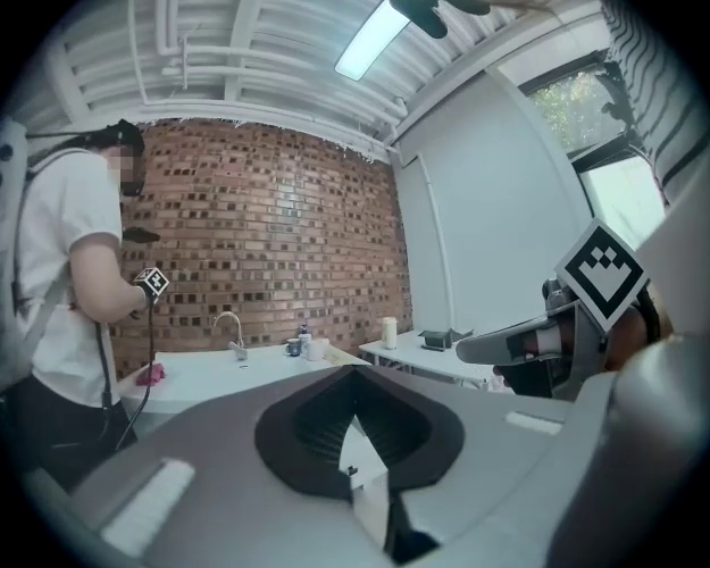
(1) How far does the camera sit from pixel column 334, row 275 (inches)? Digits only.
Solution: 46.1
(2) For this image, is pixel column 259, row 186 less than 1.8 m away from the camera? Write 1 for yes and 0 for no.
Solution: 1
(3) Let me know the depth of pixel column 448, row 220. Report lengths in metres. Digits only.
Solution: 1.218
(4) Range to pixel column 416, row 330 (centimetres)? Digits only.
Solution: 150.4
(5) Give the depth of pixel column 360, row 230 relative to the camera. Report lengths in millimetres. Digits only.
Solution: 1334
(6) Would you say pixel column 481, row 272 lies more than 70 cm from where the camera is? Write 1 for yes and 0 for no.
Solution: 1
